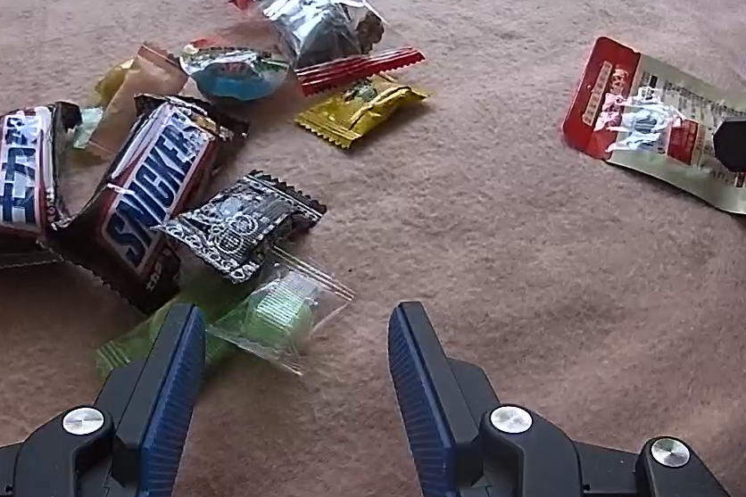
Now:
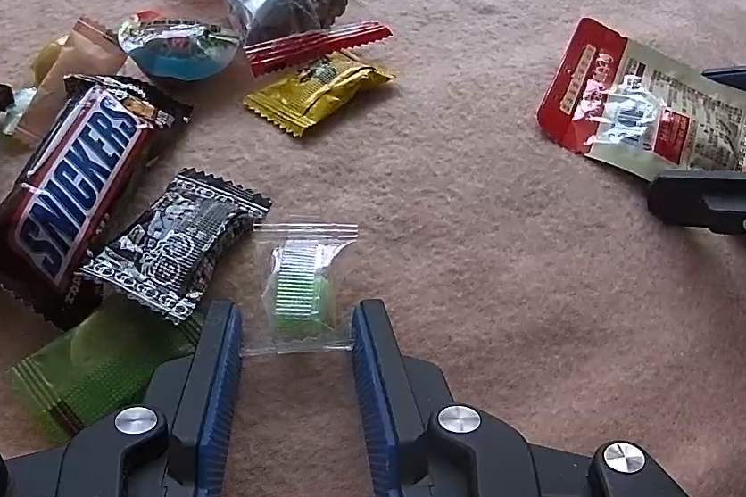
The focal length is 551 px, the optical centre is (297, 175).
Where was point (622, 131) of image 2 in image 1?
[638, 138]
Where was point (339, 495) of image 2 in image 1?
[395, 450]
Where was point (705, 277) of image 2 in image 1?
[712, 263]
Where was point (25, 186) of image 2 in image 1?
[110, 186]
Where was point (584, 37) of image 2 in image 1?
[601, 54]
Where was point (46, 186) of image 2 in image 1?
[130, 187]
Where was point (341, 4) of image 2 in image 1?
[378, 31]
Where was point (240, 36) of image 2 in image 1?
[290, 60]
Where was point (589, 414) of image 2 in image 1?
[611, 380]
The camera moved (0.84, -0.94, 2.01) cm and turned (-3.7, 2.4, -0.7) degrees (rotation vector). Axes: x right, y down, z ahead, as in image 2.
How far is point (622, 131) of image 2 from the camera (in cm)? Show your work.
In image 1: (638, 138)
Lens distortion: too large to triangulate
Depth by eye ≈ 16.4 cm
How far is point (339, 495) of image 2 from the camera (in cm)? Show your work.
In image 1: (395, 450)
Lens distortion: too large to triangulate
Depth by eye ≈ 9.8 cm
